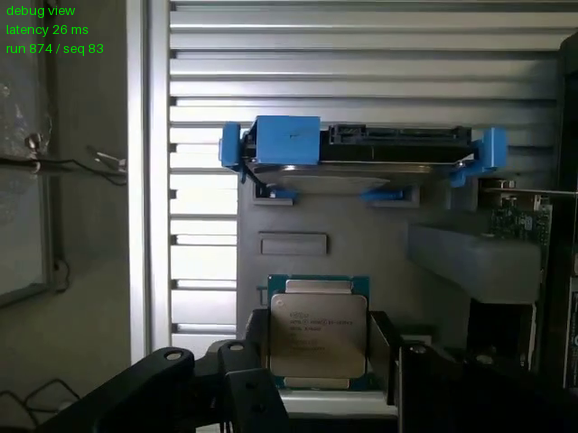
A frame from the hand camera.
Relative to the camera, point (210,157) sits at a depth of 30.7 centimeters.
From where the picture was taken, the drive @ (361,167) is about 15.3 centimeters away.
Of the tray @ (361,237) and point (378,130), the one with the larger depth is the tray @ (361,237).
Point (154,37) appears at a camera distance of 30.2 centimeters.
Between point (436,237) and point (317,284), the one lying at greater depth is point (436,237).
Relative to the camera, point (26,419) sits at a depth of 120.0 centimeters.
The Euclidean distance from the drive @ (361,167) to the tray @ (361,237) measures 15.3 centimeters.
